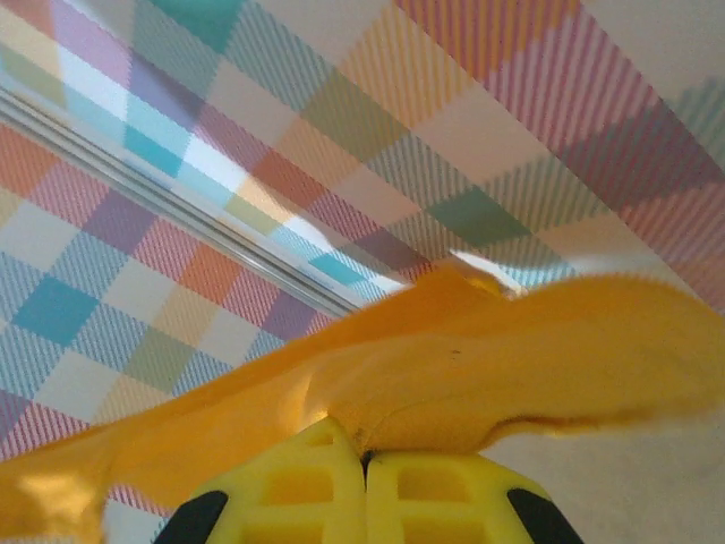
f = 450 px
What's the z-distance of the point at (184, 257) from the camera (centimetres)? 80.3 centimetres
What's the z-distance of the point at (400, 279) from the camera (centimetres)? 72.1 centimetres
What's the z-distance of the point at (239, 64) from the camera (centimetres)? 42.1 centimetres
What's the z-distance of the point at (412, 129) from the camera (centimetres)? 41.0 centimetres
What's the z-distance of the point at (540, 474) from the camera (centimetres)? 59.7 centimetres
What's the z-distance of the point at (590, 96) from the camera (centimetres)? 31.1 centimetres
